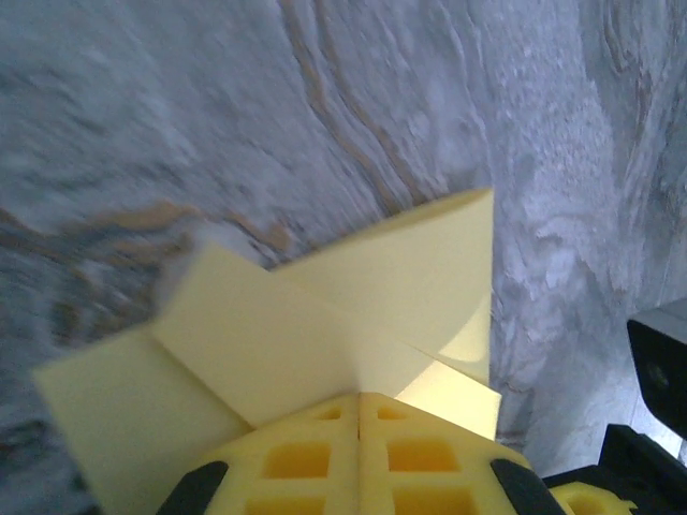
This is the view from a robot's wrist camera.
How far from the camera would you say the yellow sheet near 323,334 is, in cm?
8.3
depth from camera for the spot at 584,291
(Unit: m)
0.178
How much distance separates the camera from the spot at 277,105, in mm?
68
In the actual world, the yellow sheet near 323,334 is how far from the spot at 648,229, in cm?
22.3
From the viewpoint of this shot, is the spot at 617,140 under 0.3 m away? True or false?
true
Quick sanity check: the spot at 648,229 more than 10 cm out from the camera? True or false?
true
